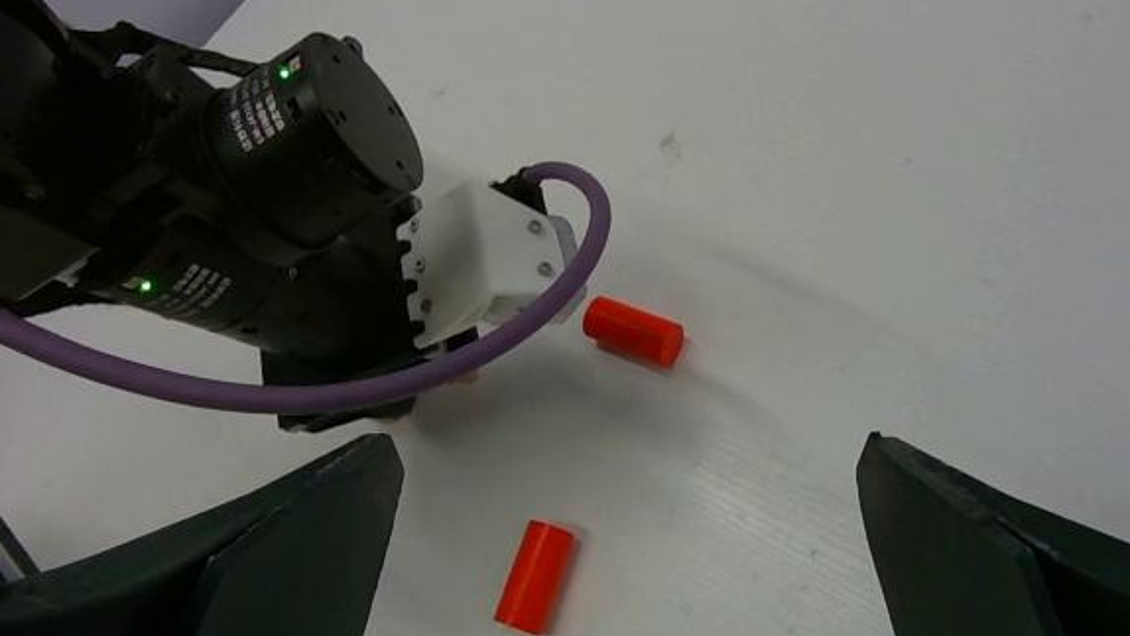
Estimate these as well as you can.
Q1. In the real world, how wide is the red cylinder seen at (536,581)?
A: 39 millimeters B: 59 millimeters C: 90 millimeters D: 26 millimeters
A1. D

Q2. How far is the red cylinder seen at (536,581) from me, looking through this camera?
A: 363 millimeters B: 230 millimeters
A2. A

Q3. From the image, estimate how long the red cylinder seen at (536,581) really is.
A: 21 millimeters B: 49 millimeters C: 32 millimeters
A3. B

